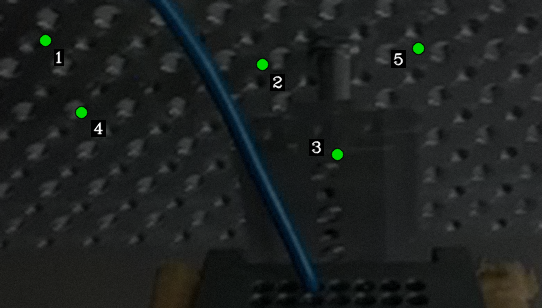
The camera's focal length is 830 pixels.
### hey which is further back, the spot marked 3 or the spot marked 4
The spot marked 4

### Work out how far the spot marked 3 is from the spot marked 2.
124 mm

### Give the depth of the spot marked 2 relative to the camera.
312 mm

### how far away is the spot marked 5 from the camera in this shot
304 mm

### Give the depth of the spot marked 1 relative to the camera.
311 mm

